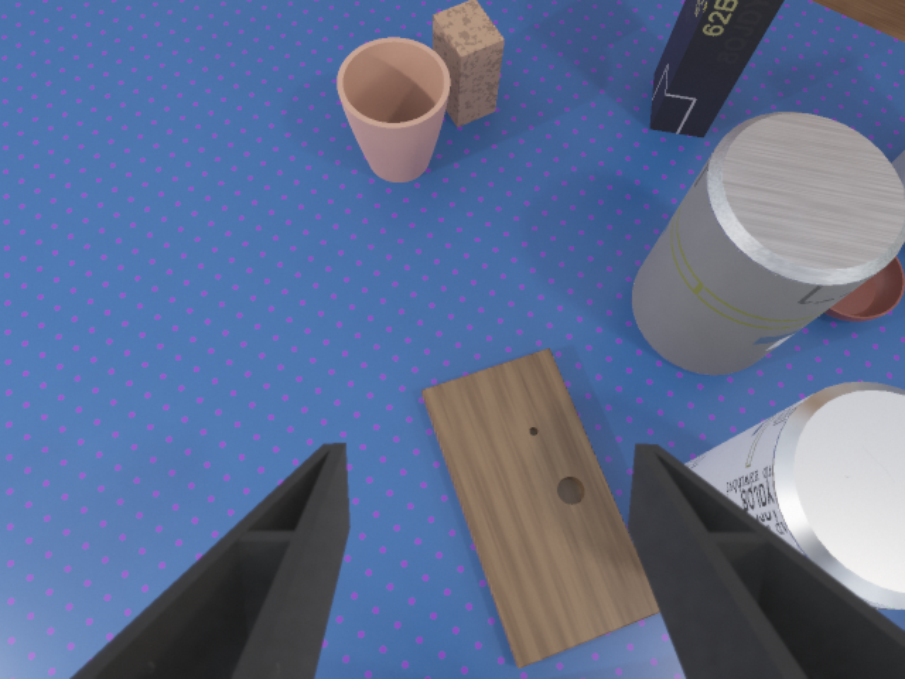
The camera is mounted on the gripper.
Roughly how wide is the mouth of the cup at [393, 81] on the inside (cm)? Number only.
5
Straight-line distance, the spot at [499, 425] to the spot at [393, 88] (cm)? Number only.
18
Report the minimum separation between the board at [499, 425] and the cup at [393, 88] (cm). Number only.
11
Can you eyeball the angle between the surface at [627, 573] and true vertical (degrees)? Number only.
90
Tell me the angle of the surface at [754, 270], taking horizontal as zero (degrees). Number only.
89
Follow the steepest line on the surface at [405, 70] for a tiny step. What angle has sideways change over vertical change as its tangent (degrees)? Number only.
8
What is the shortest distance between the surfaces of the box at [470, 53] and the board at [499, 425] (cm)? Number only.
14
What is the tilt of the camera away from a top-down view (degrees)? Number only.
21
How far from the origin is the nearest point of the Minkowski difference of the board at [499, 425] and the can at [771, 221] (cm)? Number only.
5
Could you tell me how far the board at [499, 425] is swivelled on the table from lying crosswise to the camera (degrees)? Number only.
71
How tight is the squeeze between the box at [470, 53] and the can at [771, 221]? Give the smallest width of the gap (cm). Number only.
12
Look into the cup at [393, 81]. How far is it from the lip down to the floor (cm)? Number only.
6
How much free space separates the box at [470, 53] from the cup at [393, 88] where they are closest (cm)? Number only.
1
